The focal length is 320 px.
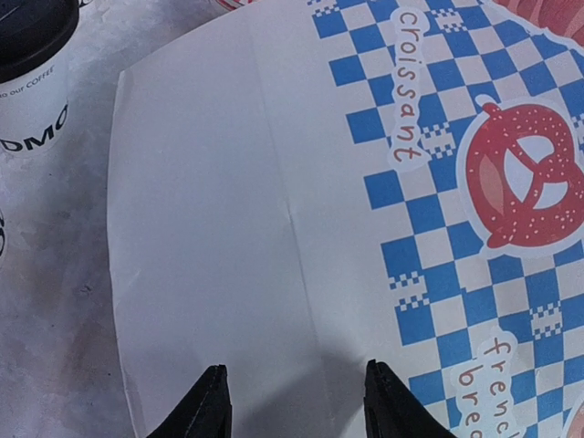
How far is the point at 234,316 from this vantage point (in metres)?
0.127

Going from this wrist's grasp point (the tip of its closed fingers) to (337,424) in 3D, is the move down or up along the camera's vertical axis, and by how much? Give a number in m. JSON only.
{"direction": "down", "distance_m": 0.025}

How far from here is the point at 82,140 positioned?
0.685 ft

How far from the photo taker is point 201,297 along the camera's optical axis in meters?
0.134

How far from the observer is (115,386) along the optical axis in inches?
6.76

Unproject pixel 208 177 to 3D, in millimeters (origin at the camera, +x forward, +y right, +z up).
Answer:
(145, -39, 19)

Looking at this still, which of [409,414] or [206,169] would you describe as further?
[206,169]

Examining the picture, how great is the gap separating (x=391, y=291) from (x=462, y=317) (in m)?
0.027

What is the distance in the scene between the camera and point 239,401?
118mm

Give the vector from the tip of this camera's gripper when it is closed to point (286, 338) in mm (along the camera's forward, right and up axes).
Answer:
(22, -3, 6)

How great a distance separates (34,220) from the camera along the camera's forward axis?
17.6cm

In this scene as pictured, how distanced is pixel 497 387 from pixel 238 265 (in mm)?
111

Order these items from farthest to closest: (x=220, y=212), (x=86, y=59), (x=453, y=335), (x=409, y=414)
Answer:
(x=86, y=59), (x=220, y=212), (x=453, y=335), (x=409, y=414)

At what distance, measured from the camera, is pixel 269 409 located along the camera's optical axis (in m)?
0.113

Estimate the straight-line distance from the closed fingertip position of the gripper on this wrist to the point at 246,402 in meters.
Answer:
0.039

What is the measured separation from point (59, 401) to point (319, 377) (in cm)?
17.9

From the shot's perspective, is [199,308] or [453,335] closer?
[453,335]

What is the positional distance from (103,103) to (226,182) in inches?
6.83

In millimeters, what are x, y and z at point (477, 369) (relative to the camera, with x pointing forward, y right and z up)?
(90, 64, -52)

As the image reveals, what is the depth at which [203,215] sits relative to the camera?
14.2cm

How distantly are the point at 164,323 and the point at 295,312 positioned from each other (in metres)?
0.069

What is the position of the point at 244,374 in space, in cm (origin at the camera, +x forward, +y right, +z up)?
(12.0, -2.0, -6.3)

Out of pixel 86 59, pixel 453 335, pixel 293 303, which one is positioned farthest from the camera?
pixel 86 59

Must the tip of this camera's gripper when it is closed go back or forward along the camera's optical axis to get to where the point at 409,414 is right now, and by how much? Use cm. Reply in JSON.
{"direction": "back", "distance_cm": 3.2}

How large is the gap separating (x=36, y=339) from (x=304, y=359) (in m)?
0.180

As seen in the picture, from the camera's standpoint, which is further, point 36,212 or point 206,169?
point 36,212

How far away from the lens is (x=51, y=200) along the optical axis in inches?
7.33
